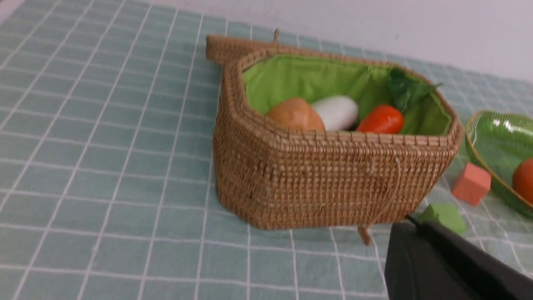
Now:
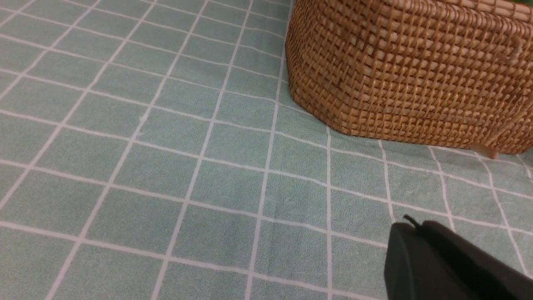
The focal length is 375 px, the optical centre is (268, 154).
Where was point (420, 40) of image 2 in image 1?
[302, 167]
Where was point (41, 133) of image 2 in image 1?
[12, 280]
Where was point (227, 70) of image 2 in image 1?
[163, 184]
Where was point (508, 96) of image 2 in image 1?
[378, 189]
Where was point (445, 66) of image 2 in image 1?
[325, 179]
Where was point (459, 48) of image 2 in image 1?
[332, 168]
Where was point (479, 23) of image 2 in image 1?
[342, 151]
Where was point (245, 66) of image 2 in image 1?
[179, 176]
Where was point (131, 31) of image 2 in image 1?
[80, 158]
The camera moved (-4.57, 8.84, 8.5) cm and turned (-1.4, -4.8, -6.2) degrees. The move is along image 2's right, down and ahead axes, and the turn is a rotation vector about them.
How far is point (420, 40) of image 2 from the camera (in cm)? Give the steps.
Same point in image 1: (302, 167)
Lens distortion: small
With the camera's turn undone = (302, 167) rotated by (1.4, 4.8, 6.2) degrees = (333, 163)
Shift in y = 163 - 40 = 123 px
Pixels from centre = 163 - 154 = 9 px
Depth = (focal length * move down - pixels from centre * move ahead) / shift = (375 * 8.84 - 9 * 8.5) / 123 = (3315 - 76.5) / 123 = 3238.5 / 123 = 26.3 cm
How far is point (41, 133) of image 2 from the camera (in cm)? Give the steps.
Same point in image 1: (12, 280)
Lens distortion: small
With the camera's turn undone = (12, 280) rotated by (1.4, 4.8, 6.2) degrees = (46, 239)
Shift in y = 239 - 133 = 106 px
Pixels from centre = 239 - 154 = 85 px
Depth = (focal length * move down - pixels from centre * move ahead) / shift = (375 * 8.84 - 85 * 8.5) / 106 = (3315 - 722.5) / 106 = 2592.5 / 106 = 24.5 cm
